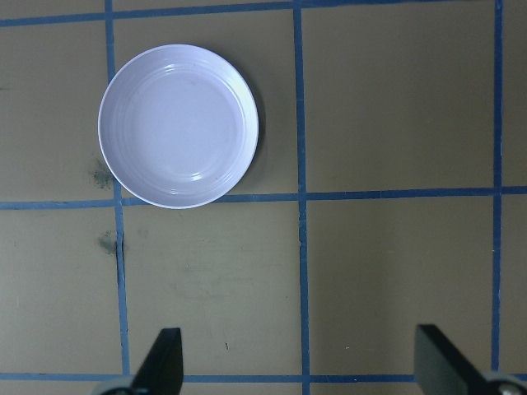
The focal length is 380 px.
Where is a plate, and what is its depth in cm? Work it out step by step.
Pixel: (178, 124)
Endpoints: (178, 44), (178, 208)
Size in the image = 208 - 44 = 164 px
Real size ≈ 19.9 cm
Distance = focal length · real size / size in the image = 380 · 19.9 / 164 = 46.1 cm
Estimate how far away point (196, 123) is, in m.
0.484
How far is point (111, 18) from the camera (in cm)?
48.6
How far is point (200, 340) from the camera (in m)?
0.503
